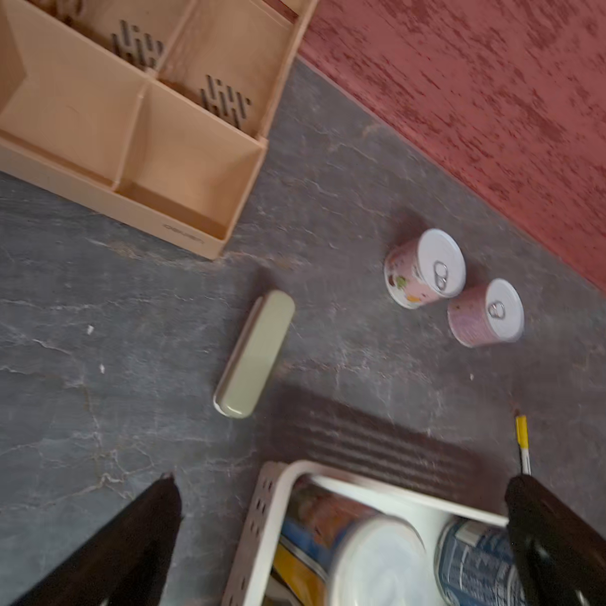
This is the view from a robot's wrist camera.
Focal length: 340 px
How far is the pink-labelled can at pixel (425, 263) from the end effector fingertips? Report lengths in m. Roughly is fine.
Around 0.31 meters, I'd say.
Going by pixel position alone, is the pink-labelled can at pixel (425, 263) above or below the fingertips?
In the picture, the pink-labelled can at pixel (425, 263) is above the fingertips.
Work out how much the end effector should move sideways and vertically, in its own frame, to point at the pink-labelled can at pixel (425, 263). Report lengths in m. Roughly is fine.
Move the gripper 0.09 meters right and 0.05 meters down.
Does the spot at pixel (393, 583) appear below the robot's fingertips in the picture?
Yes.
